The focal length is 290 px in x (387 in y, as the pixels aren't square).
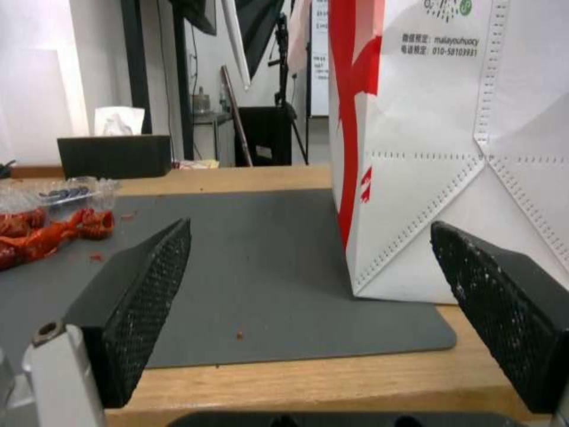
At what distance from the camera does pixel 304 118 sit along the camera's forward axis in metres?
2.525

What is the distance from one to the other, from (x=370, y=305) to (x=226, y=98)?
8.444 ft

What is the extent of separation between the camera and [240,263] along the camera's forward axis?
0.318m

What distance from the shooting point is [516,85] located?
0.208 metres

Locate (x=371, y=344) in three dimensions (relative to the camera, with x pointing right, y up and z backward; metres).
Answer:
(0.061, -0.069, -0.202)

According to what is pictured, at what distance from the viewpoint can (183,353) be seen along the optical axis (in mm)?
205

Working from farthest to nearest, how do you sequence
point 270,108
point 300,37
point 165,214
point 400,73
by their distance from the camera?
1. point 270,108
2. point 165,214
3. point 300,37
4. point 400,73

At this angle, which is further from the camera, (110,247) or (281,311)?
(110,247)

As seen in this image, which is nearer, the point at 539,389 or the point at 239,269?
the point at 539,389

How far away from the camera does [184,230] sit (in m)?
0.115

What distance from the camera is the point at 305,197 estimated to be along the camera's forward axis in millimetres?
540

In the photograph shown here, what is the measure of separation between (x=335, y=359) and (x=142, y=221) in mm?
357

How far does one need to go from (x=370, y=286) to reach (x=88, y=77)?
0.851m

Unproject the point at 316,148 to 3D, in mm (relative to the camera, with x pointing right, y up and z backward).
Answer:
(304, 476, -2795)

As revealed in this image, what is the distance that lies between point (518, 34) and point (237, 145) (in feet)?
8.673

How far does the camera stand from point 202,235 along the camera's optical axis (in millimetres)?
390

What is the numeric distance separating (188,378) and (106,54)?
90.4 cm

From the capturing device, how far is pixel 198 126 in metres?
1.743

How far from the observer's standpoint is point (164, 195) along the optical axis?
0.563 metres

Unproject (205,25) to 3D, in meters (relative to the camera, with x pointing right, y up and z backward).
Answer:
(-0.376, 0.668, -1.353)

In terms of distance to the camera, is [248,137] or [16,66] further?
[248,137]

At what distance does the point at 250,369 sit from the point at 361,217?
121mm

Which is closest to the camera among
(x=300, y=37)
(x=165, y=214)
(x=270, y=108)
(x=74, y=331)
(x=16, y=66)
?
(x=74, y=331)
